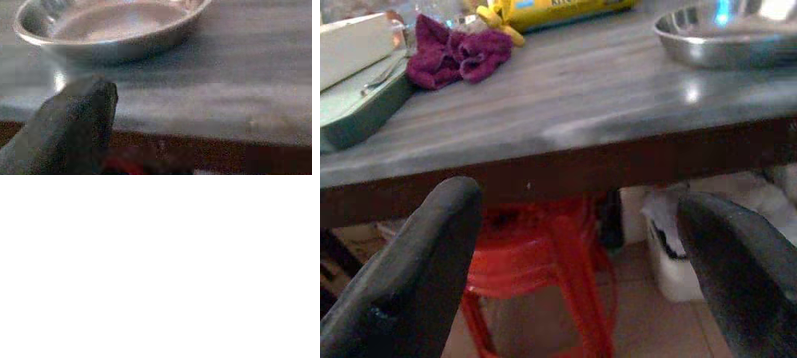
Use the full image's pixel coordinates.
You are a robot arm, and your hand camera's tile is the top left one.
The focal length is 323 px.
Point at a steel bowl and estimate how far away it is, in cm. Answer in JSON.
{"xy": [115, 11], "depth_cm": 29.5}
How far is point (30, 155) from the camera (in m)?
0.061
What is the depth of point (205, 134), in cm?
16.8
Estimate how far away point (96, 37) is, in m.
0.265
